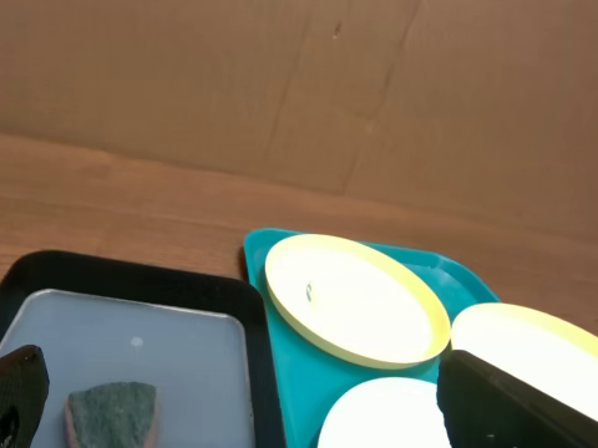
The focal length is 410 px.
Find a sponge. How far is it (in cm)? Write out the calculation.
Location: (111, 411)
Edge pixels: (65, 415), (157, 415)
Span in the image = 157 - 65 = 92 px
Physical span ~ 5.1 cm
Depth = focal length * physical span / span in the image = 410 * 5.1 / 92 = 22.7 cm
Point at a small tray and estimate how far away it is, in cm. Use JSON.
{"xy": [315, 377], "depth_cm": 31.4}
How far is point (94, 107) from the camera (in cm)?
55.3
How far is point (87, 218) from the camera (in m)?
0.428
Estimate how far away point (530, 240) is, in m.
0.698
